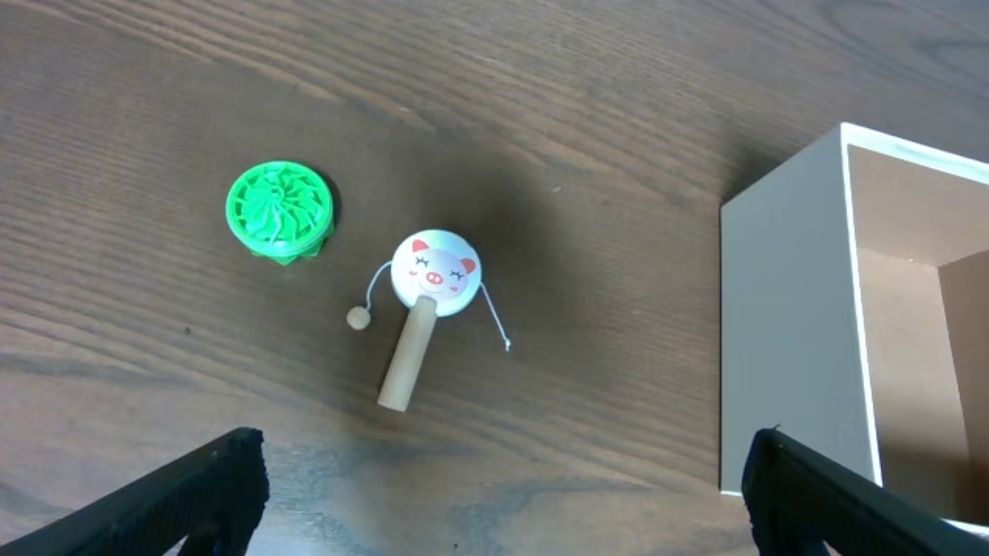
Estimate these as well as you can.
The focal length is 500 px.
If the image is given a quarter turn counterclockwise, would the pig-faced rattle drum end up below or above the green round toy? Above
If the picture were reflected across its vertical centre line, is the pig-faced rattle drum then to the left or right of the green round toy? Left
